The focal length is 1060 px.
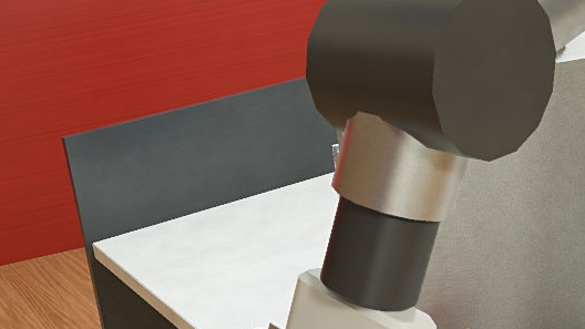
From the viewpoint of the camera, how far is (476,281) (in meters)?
1.27

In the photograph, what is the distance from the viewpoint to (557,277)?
128.4 cm

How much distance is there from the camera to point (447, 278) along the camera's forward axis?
4.123 feet

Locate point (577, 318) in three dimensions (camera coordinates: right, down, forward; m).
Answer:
(0.350, 0.189, 1.302)

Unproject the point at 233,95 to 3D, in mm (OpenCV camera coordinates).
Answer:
(-110, -127, 1969)

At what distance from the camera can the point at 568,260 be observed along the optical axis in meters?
1.28

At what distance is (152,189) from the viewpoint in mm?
1922

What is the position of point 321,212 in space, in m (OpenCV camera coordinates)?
(0.052, 0.084, 1.879)

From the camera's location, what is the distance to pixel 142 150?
1.90 m

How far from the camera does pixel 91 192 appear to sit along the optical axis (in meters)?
1.87

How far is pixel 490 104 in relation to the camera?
1.601 ft

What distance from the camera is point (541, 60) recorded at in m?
0.51
